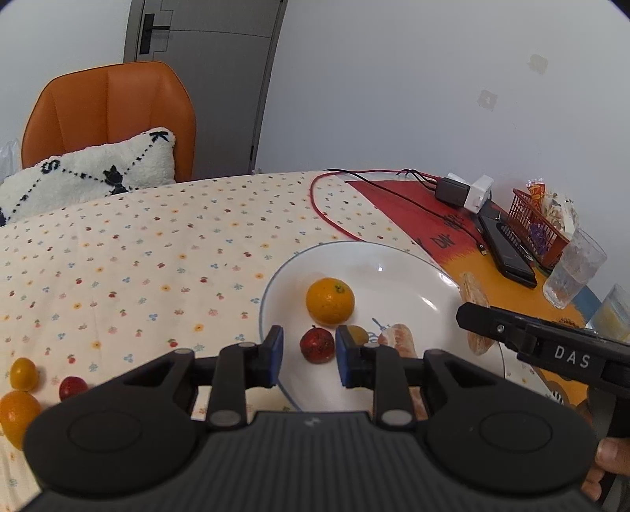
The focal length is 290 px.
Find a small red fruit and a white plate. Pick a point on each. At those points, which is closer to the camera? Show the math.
Small red fruit: pixel (318, 342), depth ≈ 20.1 cm
White plate: pixel (394, 286), depth ≈ 27.8 cm
Comparison: 20.1 < 27.8
Closer: small red fruit
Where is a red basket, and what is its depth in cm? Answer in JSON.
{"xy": [545, 242], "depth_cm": 45.1}
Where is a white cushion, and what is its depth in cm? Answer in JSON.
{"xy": [138, 162], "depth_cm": 56.2}
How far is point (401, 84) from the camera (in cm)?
84.5
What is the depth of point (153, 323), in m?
0.204
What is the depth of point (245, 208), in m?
0.359
